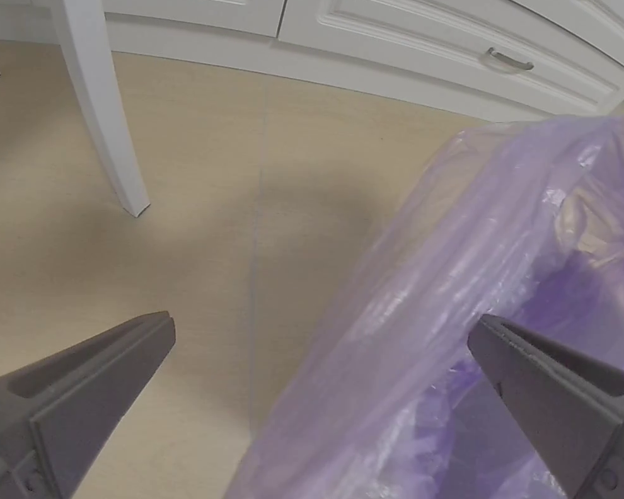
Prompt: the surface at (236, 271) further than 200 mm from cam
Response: Yes.

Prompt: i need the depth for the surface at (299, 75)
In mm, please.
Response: ~506 mm.

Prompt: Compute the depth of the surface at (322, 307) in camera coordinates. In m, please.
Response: ~0.399 m.

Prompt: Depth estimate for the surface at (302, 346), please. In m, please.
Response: ~0.379 m.

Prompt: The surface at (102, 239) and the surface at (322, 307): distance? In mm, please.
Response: ~271 mm.

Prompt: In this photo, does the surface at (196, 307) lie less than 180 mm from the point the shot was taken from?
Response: No.

